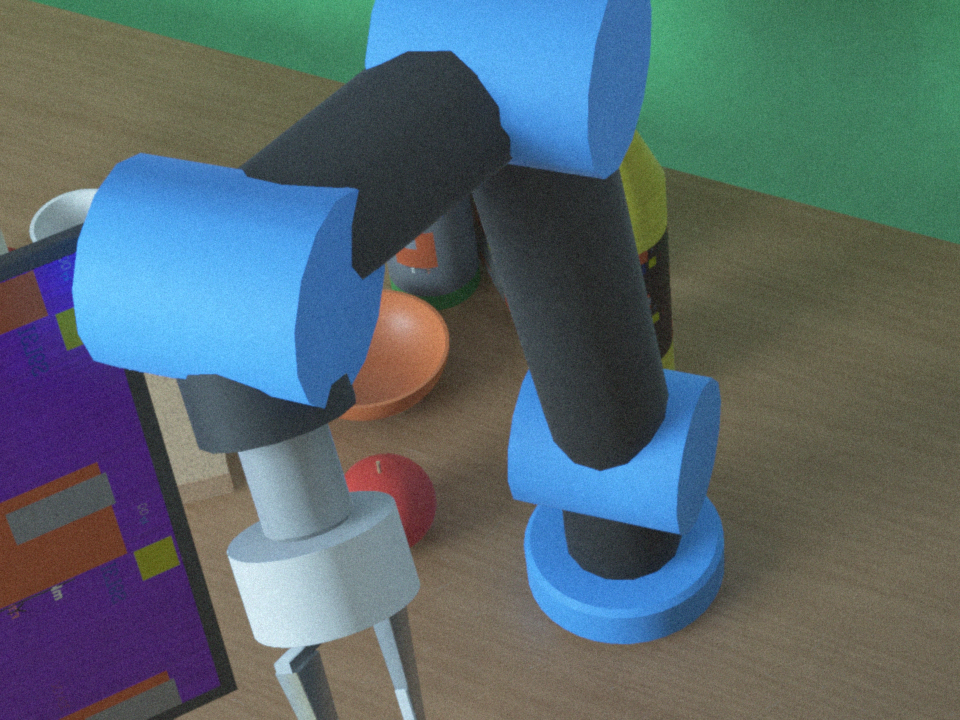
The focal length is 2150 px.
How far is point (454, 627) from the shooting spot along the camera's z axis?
142.2 cm

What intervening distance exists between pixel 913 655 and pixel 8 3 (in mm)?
1071

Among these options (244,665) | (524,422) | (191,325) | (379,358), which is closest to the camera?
(191,325)

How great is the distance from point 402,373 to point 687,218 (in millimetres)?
268

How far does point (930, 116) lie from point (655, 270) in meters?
0.44

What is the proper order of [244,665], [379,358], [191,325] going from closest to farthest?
[191,325], [244,665], [379,358]

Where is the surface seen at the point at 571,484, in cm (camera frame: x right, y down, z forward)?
(5.6, 7.6, 132.1)

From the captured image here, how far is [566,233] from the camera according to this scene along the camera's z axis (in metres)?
1.09

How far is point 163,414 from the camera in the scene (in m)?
1.56

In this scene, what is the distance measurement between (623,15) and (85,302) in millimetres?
279

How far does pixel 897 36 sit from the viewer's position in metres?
1.75

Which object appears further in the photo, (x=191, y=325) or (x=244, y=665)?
(x=244, y=665)

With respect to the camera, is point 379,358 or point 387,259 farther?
point 379,358

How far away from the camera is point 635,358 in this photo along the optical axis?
1217 mm

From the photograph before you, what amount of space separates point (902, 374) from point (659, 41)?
462 mm

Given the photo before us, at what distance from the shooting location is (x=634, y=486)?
130.4cm

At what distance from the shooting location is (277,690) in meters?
1.40

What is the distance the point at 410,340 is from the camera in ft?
5.25

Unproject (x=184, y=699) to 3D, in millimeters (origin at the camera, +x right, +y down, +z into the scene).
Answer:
(-168, 194, 1227)

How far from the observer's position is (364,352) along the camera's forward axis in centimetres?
100.7

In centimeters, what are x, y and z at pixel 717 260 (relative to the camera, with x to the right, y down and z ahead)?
(18.2, -7.6, 164.6)

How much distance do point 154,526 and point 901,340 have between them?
656 millimetres
